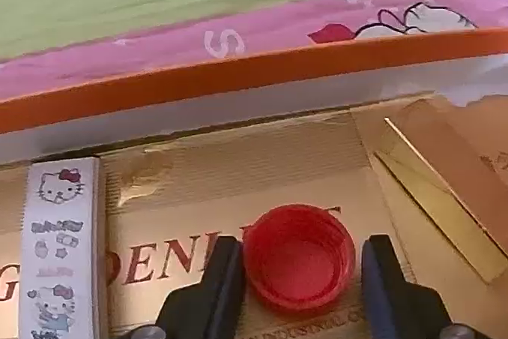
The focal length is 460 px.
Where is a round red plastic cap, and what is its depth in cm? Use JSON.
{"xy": [300, 257], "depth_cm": 12.8}
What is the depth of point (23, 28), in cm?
17.4
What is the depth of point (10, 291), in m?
0.12
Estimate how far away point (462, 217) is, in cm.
12.9
